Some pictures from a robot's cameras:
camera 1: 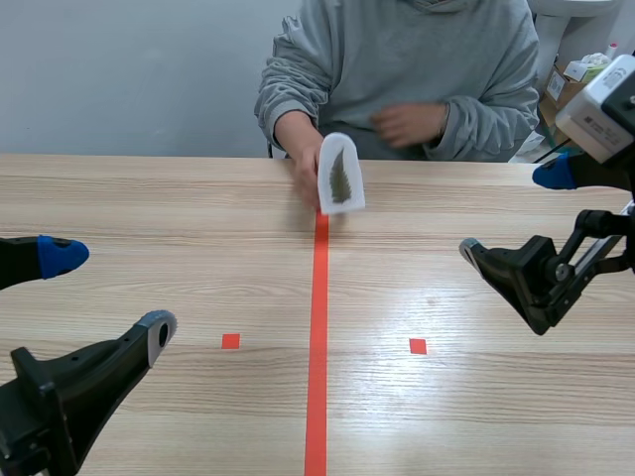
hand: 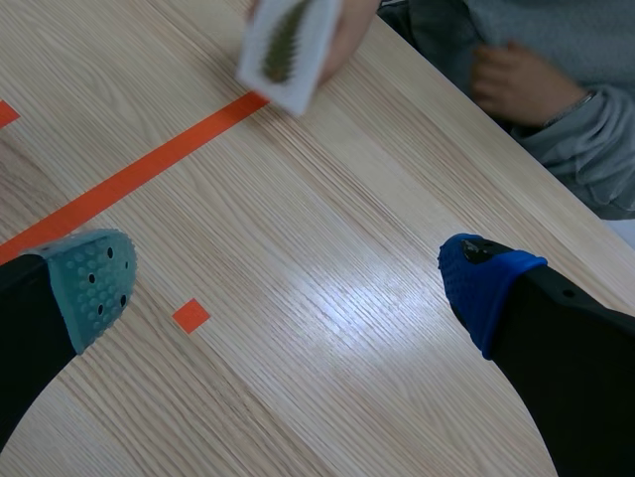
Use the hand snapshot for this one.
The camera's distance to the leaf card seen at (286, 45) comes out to 31.1 centimetres.
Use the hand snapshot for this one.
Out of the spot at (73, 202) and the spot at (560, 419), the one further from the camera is the spot at (73, 202).
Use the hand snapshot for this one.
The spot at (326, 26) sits 29.7 centimetres from the camera.
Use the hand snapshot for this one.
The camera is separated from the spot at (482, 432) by 31.8 centimetres.
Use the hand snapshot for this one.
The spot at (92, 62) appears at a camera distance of 34.5 centimetres.
